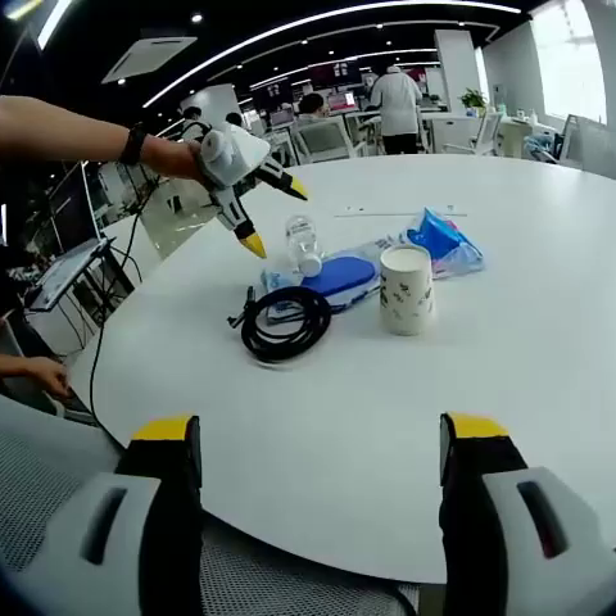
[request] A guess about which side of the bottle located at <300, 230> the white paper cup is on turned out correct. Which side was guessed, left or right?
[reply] Right
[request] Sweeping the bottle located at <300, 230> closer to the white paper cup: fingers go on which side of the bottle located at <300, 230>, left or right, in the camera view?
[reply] Left
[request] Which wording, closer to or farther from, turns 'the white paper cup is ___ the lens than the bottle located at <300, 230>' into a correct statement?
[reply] Closer to
